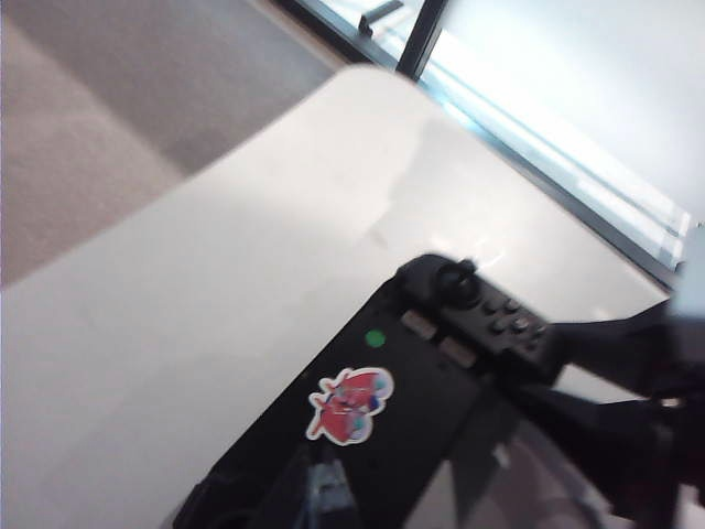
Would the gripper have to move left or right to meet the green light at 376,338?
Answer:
right
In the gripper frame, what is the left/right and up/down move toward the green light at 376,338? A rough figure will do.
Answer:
right 2 centimeters and down 9 centimeters
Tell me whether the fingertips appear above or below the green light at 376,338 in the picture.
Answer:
below
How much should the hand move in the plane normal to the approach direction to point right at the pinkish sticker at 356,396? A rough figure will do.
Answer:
right 1 centimeter, then down 11 centimeters
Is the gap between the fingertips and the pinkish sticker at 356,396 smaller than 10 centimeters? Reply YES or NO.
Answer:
NO
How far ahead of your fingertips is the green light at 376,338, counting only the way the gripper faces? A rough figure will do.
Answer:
approx. 16 centimeters
